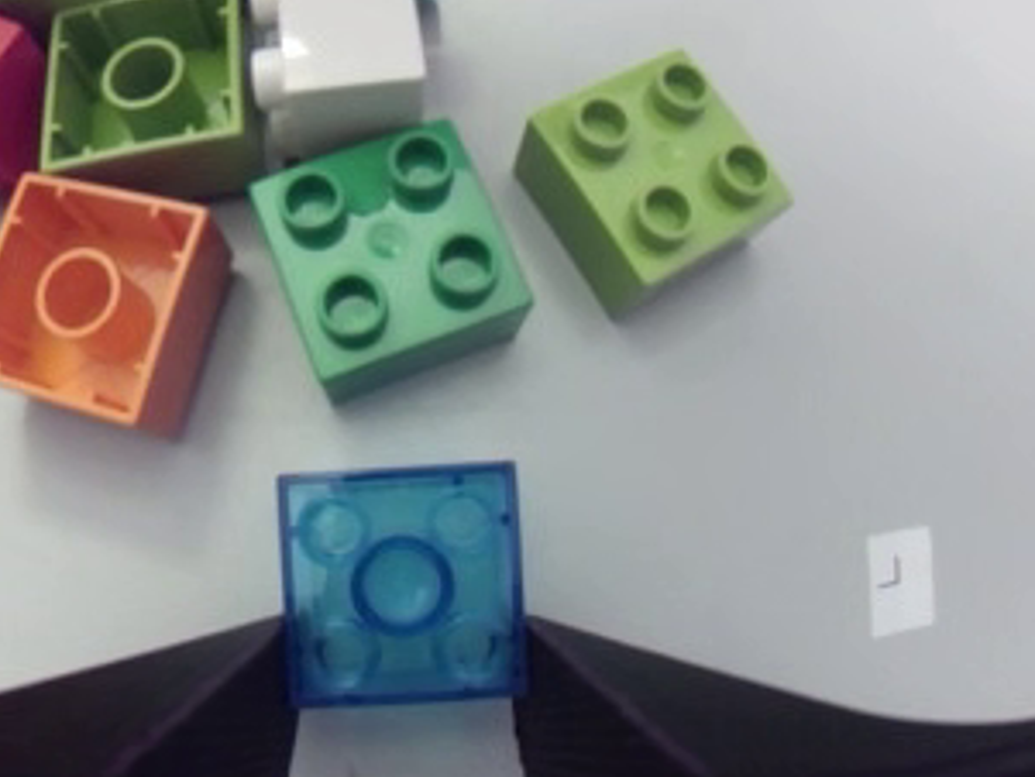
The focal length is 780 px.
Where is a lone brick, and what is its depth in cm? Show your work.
Pixel: (400, 582)
Opposite edges: (282, 591), (522, 578)
Span in pixels = sqrt((522 - 282)^2 + (591 - 578)^2) = 240 px
True span ≈ 3.1 cm
Distance = focal length * true span / span in pixels = 780 * 3.1 / 240 = 10.1 cm
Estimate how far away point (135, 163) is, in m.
0.105
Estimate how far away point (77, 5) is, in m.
0.106
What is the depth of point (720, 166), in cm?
10.4
